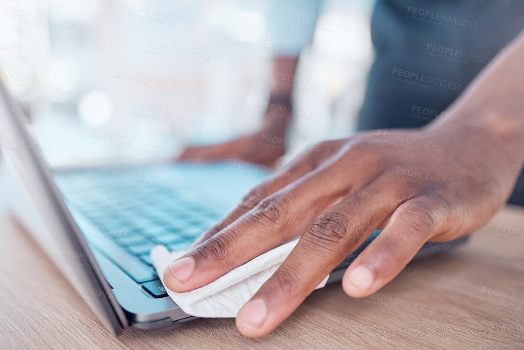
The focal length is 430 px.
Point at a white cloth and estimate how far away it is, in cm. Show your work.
Pixel: (226, 285)
Edge pixels: (166, 291), (328, 275)
Size in the image = sqrt((328 - 166)^2 + (291 - 275)^2) = 163 px
Actual size ≈ 9.0 cm
Distance from the camera = focal length * actual size / size in the image = 430 * 9.0 / 163 = 23.7 cm
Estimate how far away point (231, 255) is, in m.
0.263
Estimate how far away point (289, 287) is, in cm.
23.6
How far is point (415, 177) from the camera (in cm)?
31.8
